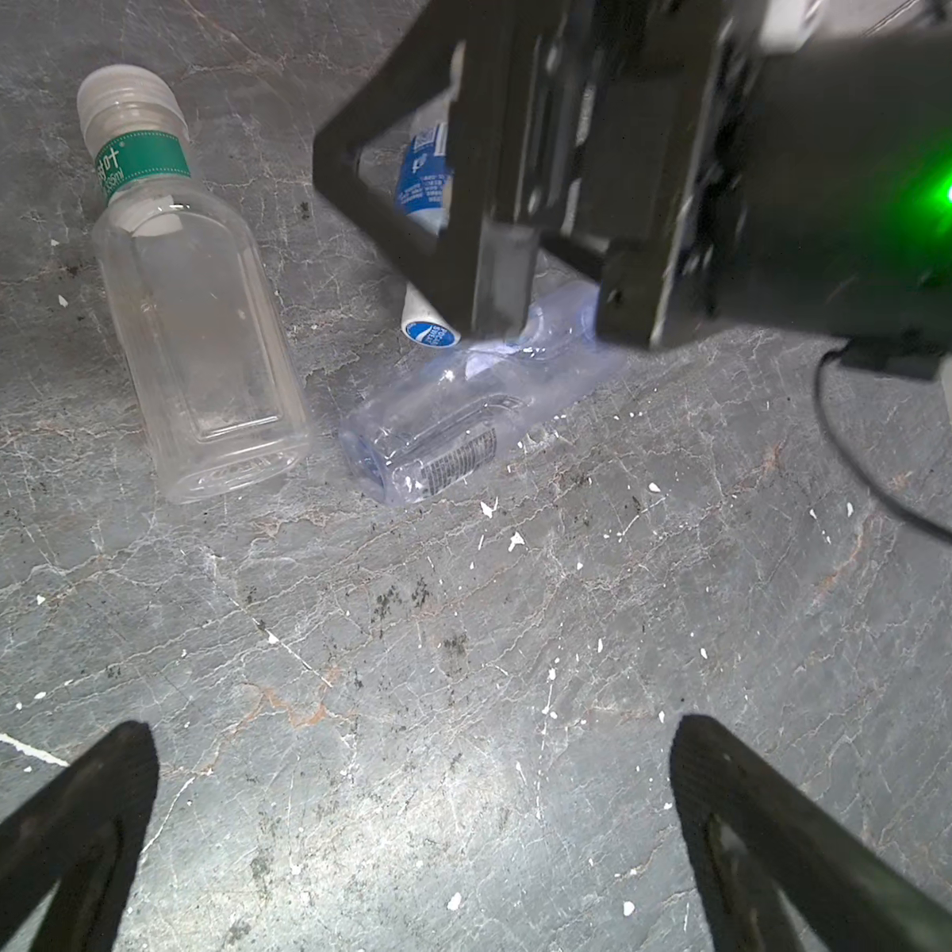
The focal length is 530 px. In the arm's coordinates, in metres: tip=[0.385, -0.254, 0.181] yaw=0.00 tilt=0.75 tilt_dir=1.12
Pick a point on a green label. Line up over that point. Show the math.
Green label: at (144, 153)
Spot straight below the gripper: (274, 640)
Gap right in the picture: about -0.065 m
Gap up in the picture: about 0.181 m
Picture right, in the arm's axes = (cos(yaw), sin(yaw)) = (cos(0.00), sin(0.00)) = (1.000, 0.000)
Picture up, in the arm's axes = (-sin(yaw), cos(yaw)) = (0.000, 1.000)
Move = gap right * picture right + gap up * picture up = -0.065 * (1.000, 0.000) + 0.181 * (0.000, 1.000) = (-0.065, 0.181) m
New position = tip + move = (0.385, -0.254) + (-0.065, 0.181) = (0.320, -0.073) m
Distance to move = sqrt((-0.065)^2 + 0.181^2) = 0.192 m
Lined up already (within 0.02 m)? 0.192 >= 0.02, so no
